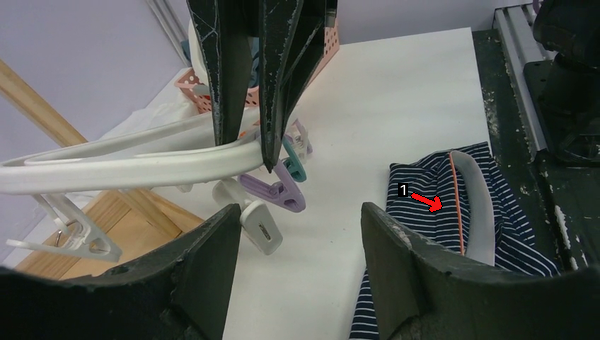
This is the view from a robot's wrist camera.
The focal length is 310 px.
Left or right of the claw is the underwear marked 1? right
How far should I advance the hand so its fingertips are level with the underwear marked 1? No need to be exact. 91 mm
